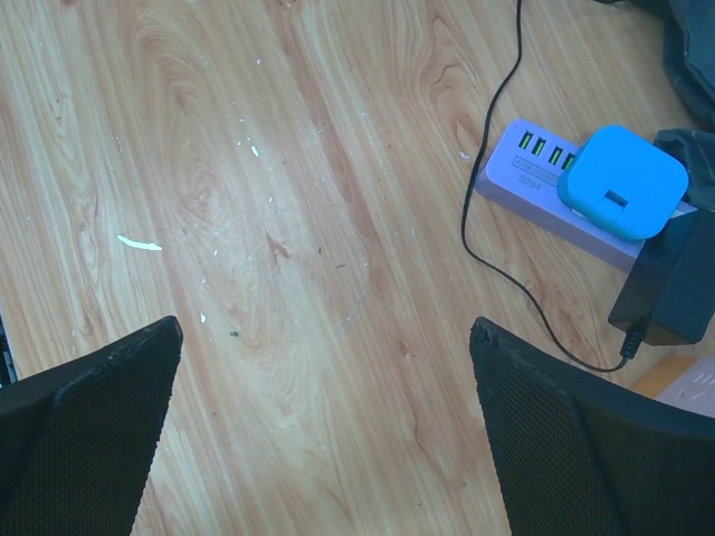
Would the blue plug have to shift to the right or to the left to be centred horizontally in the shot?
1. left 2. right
1. left
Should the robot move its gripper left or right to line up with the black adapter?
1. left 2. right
2. right
